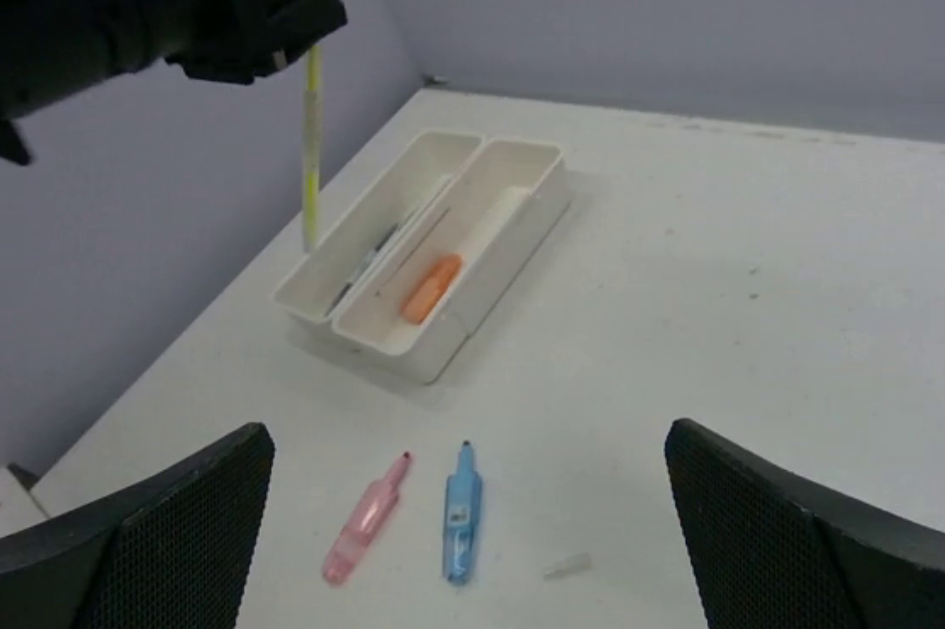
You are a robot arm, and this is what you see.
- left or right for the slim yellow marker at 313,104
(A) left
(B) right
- A
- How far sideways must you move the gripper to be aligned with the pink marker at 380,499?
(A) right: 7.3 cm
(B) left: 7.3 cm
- B
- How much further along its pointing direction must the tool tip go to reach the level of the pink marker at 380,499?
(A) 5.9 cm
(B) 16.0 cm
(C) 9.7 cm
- B
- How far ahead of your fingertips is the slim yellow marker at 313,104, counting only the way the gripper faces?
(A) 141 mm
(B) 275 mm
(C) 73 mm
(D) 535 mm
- B
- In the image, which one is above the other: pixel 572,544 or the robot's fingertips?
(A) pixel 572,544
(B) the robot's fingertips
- B
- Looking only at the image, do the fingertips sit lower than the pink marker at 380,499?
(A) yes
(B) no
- B
